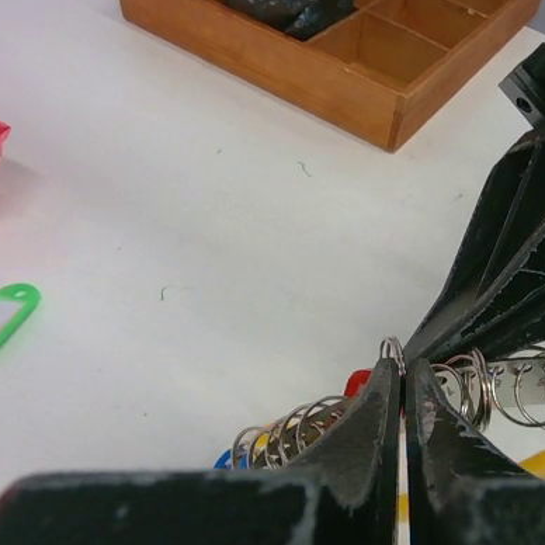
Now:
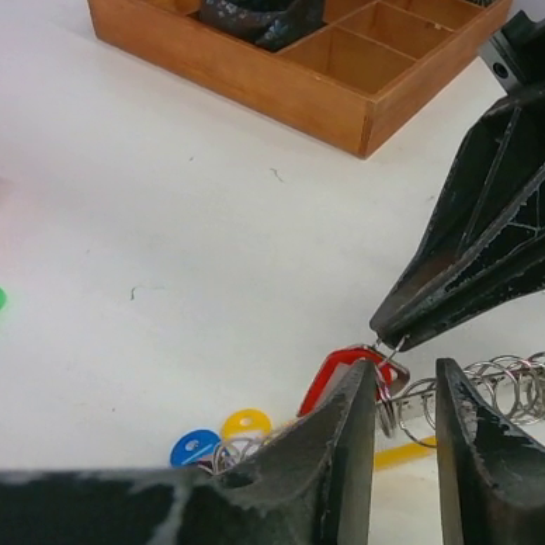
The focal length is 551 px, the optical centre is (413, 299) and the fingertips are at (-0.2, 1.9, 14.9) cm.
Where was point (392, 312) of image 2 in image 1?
[414, 354]
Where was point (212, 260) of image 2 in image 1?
[240, 260]
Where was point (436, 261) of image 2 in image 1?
[459, 301]
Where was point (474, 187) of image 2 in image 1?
[496, 225]
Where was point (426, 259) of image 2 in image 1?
[450, 299]
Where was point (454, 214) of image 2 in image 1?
[478, 253]
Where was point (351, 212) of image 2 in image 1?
[379, 211]
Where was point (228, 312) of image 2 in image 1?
[256, 315]
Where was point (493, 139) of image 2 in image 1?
[517, 174]
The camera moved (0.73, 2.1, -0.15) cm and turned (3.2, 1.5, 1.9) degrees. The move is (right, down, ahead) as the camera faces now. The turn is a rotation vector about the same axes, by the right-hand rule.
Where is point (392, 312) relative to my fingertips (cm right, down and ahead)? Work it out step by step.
Same point in image 1: (414, 354)
Lens distortion: small
Corrected for the turn = (414, 354) rotated by (-3.2, -1.5, -1.9) degrees = (402, 385)
Shift in y = 385 - 312 = 73 px
Pixels from centre = 385 - 299 = 86 px
Depth = (focal length * move down - pixels from centre * move ahead) / shift = (551 * 2.1 - 86 * (-0.15)) / 73 = (1157.1 - (-12.9)) / 73 = 1170 / 73 = 16.0 cm
Right of the camera = (x - centre x) * depth / focal length = (392 - 413) * 16.0 / 551 = -0.6 cm
Down from the camera = (y - centre y) * depth / focal length = (312 - 299) * 16.0 / 551 = 0.4 cm
From the fingertips = (right, down, depth) - fingertips = (-0.6, 0.4, 16.0) - (-0.2, 1.9, 14.9) = (-0.4, -1.5, 1.1) cm
If I closed now, would that point be between the fingertips? no
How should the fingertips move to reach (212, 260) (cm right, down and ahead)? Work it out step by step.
Same point in image 1: (240, 260)
Lens distortion: small
Corrected for the turn = (240, 260) rotated by (-3.2, -1.5, -1.9) degrees = (224, 297)
Shift in y = 297 - 260 = 37 px
Pixels from centre = 297 - 299 = -2 px
Depth = (focal length * move down - pixels from centre * move ahead) / shift = (551 * 2.1 - (-2) * (-0.15)) / 37 = (1157.1 - 0.3) / 37 = 1156.8 / 37 = 31.3 cm
Right of the camera = (x - centre x) * depth / focal length = (212 - 413) * 31.3 / 551 = -11.4 cm
Down from the camera = (y - centre y) * depth / focal length = (260 - 299) * 31.3 / 551 = -2.2 cm
From the fingertips = (right, down, depth) - fingertips = (-11.4, -2.2, 31.3) - (-0.2, 1.9, 14.9) = (-11.2, -4.1, 16.4) cm
If I closed now, would that point be between the fingertips? no
